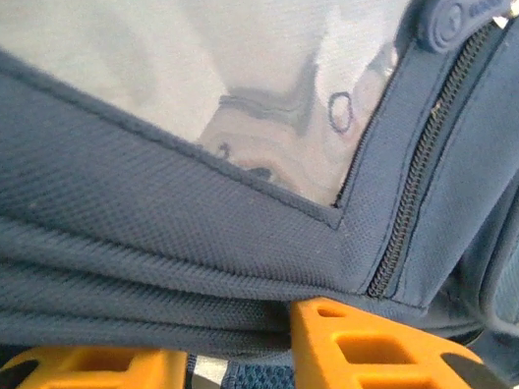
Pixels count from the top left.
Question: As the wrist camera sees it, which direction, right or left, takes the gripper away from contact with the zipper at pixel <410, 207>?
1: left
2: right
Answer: 1: left

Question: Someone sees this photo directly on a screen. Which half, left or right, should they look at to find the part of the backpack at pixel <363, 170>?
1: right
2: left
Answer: 1: right

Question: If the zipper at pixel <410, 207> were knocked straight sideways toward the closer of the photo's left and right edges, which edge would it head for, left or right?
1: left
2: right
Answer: 2: right

